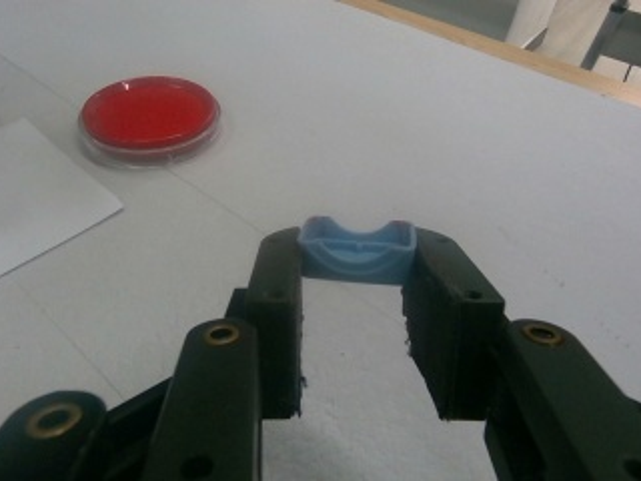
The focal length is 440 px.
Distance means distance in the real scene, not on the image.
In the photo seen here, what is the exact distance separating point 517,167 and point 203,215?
189 mm

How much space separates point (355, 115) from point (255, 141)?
74 mm

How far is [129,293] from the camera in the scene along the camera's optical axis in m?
0.180

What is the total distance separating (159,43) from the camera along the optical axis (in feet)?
1.138

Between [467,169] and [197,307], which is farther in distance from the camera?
[467,169]

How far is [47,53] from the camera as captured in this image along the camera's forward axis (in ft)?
1.052

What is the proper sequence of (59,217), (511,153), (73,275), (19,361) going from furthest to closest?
(511,153)
(59,217)
(73,275)
(19,361)

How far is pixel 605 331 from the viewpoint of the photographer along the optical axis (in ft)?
0.614

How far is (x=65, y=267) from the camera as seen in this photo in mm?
186

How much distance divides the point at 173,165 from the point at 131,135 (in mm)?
27

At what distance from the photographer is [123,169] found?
23.6 cm

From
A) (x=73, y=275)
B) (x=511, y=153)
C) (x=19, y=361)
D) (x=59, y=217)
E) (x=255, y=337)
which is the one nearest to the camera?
(x=255, y=337)

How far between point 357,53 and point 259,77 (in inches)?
3.71

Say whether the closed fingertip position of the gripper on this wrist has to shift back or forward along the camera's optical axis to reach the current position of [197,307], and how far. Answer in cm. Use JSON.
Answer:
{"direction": "forward", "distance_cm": 6.6}

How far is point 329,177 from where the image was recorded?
0.804 ft

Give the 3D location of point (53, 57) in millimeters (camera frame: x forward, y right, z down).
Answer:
(317, -198, -135)

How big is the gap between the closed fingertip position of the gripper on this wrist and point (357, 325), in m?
0.073

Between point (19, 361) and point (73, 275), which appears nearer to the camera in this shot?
point (19, 361)

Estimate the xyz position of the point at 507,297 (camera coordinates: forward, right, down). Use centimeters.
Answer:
(19.5, 8.4, 2.6)

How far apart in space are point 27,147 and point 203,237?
4.99 inches

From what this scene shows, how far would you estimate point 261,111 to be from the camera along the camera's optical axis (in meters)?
0.289

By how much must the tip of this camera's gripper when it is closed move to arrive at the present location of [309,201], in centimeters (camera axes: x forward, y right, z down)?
(11.8, -1.3, -2.7)

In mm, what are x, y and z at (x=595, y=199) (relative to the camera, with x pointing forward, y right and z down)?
(251, 159, -24)

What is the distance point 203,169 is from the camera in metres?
0.241

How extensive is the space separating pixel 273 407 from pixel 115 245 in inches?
5.99

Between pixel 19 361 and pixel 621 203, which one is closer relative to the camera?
pixel 19 361

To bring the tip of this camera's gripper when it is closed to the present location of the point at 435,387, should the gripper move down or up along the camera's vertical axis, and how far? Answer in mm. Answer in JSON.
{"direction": "down", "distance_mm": 21}
